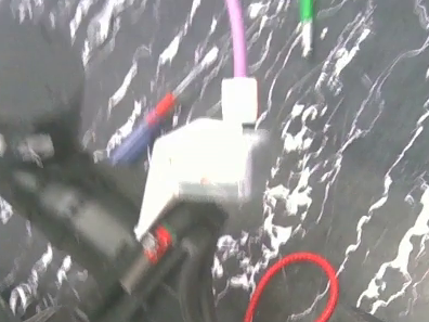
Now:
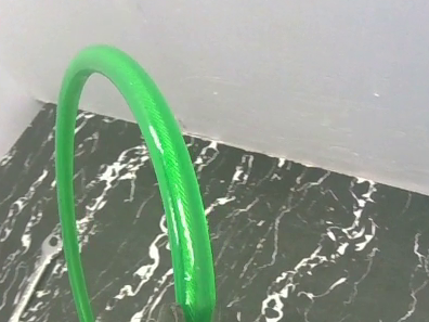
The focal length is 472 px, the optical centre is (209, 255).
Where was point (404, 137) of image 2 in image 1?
out of view
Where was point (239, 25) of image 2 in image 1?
out of view
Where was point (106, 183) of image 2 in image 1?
out of view
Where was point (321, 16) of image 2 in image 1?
out of view
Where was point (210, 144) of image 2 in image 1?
out of view
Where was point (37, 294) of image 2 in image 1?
out of view
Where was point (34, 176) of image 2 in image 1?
out of view
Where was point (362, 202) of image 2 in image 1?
out of view
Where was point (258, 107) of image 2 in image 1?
out of view
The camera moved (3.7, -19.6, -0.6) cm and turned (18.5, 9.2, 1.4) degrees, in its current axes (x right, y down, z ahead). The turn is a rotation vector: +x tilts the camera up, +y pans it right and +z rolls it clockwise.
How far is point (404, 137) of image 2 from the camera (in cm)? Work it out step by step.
In image 1: out of view, so can't triangulate
Depth ~ 43.9 cm
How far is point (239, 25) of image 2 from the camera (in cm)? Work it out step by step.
In image 1: out of view, so can't triangulate
Depth ~ 43.0 cm
